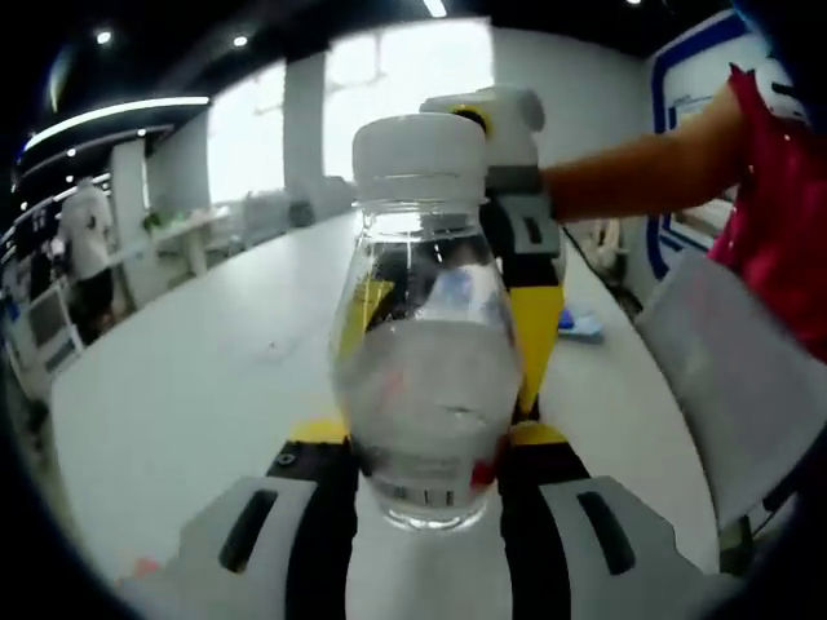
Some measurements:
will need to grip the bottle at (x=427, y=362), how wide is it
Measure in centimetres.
It measures about 5.0 cm.
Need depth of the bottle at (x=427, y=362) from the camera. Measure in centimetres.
Maybe 6.4 cm.
